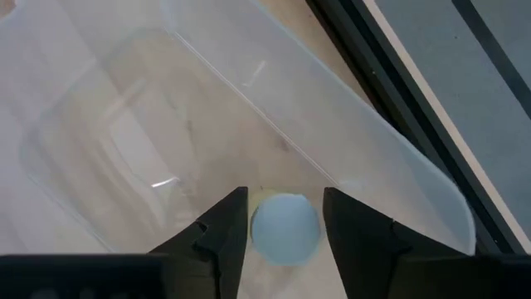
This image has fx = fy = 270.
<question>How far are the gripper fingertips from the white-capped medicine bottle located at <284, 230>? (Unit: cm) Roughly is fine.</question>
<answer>2cm</answer>
